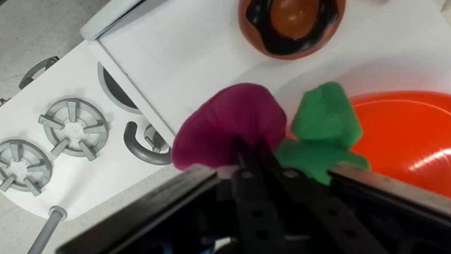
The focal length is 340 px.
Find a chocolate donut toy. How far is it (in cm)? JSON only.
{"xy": [292, 7], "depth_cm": 19.3}
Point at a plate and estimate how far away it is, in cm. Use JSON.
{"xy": [422, 142], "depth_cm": 24.3}
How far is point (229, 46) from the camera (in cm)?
23.0
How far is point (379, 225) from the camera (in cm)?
11.0
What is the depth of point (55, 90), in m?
0.675
